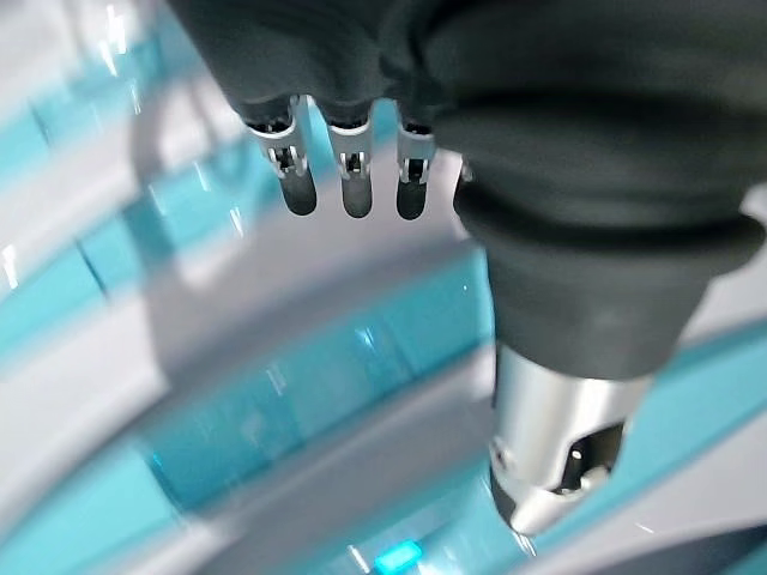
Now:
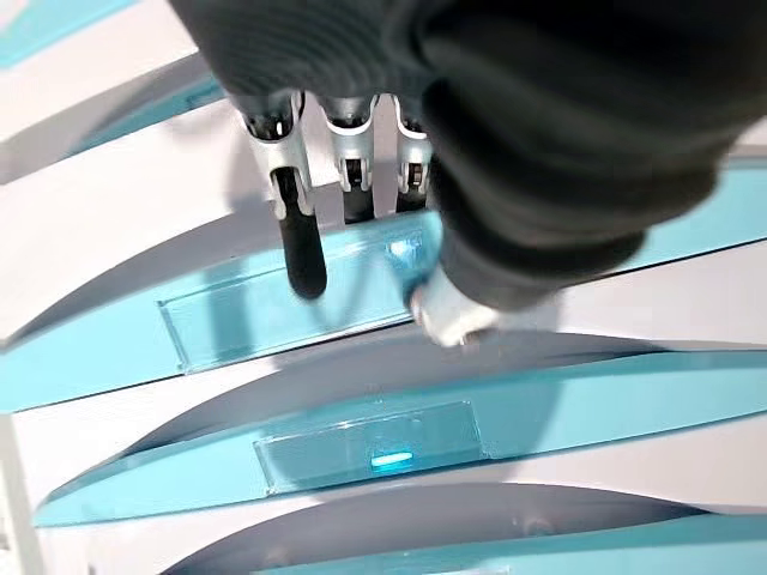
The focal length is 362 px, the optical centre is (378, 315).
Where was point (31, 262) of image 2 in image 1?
out of view
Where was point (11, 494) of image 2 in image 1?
out of view
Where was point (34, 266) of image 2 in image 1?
out of view
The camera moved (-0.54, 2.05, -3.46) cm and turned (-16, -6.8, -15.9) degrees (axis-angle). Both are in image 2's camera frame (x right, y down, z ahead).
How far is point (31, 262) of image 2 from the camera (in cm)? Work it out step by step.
Match in image 1: out of view, so can't triangulate
Estimated depth ≈ 20.0 cm
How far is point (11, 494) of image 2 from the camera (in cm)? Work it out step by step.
Match in image 1: out of view, so can't triangulate
Estimated depth ≈ 20.9 cm
